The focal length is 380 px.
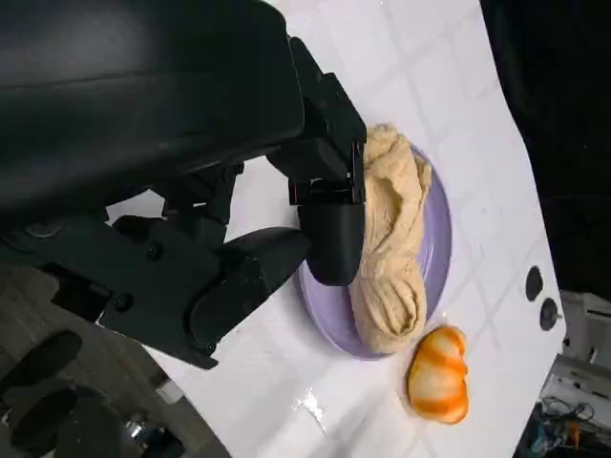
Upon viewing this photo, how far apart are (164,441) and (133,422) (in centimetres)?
11.0

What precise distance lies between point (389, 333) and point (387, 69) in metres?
0.241

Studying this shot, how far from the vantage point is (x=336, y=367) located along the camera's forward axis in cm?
33.7

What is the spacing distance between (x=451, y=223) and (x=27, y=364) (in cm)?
93.8

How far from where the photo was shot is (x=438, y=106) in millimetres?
407

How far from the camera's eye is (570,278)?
0.855 m

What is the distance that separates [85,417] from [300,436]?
0.418 meters

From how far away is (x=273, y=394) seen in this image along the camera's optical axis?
0.296m

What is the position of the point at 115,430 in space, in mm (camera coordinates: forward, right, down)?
(583, -305, 316)

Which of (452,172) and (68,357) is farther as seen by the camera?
(68,357)

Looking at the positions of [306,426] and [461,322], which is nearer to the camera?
[306,426]

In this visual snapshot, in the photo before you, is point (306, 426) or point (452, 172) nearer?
point (306, 426)

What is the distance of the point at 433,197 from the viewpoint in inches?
15.22

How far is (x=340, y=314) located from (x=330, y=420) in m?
0.099

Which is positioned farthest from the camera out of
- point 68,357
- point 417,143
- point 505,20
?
point 68,357

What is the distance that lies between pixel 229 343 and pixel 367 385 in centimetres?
16.1

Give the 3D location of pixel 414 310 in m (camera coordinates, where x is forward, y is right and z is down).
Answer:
(0.297, 0.082, 0.064)

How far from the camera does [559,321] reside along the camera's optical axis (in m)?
0.669

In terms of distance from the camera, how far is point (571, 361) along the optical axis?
99.7 cm

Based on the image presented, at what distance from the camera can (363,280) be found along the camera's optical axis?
11.65 inches

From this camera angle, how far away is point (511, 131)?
51.4 cm

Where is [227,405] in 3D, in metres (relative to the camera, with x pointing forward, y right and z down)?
(0.272, -0.060, 0.128)

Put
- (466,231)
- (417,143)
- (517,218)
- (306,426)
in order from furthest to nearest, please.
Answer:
1. (517,218)
2. (466,231)
3. (417,143)
4. (306,426)
